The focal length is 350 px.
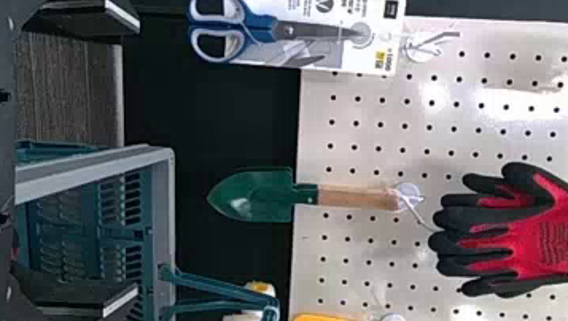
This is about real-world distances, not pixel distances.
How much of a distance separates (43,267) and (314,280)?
30.7 centimetres

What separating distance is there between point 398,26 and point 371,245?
0.853 ft

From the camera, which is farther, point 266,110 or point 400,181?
point 266,110

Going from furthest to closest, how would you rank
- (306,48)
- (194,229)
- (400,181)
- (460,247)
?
(194,229)
(400,181)
(306,48)
(460,247)

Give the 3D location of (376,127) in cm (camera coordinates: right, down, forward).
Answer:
(11.1, -3.9, 40.9)

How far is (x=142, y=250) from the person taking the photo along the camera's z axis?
357 millimetres

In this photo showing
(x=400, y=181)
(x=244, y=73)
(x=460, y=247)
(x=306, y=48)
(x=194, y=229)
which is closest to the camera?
(x=460, y=247)

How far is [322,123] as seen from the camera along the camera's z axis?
41.6 centimetres

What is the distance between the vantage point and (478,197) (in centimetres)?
31.7

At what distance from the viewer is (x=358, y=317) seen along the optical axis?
44.5cm

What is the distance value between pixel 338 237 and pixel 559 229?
230 millimetres

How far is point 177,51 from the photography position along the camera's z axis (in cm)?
47.5

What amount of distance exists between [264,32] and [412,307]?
0.379 m

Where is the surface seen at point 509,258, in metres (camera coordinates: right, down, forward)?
(0.209, 0.091, 0.305)

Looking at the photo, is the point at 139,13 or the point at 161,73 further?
the point at 161,73

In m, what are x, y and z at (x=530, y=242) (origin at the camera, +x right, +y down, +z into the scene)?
(0.230, 0.077, 0.307)

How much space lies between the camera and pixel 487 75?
1.264 ft

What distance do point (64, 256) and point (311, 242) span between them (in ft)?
0.905

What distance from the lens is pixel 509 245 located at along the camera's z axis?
0.306m

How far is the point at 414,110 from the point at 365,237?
0.168 metres

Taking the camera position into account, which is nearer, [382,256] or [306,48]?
[306,48]

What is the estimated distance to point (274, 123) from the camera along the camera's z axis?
0.469m

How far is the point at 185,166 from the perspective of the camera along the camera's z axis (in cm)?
49.7
